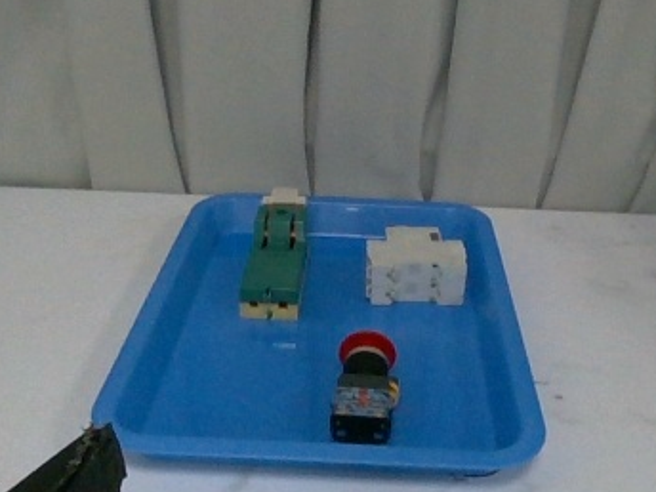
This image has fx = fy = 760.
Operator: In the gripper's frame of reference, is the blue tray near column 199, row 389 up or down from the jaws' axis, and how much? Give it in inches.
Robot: The up/down offset of the blue tray near column 199, row 389 from the tool axis, in the end effector's frame, is 10 in down.
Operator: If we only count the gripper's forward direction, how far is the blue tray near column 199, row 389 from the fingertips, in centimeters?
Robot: Approx. 33 cm.
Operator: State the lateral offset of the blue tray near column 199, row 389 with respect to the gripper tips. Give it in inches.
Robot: 4 in left to line up with the blue tray near column 199, row 389.
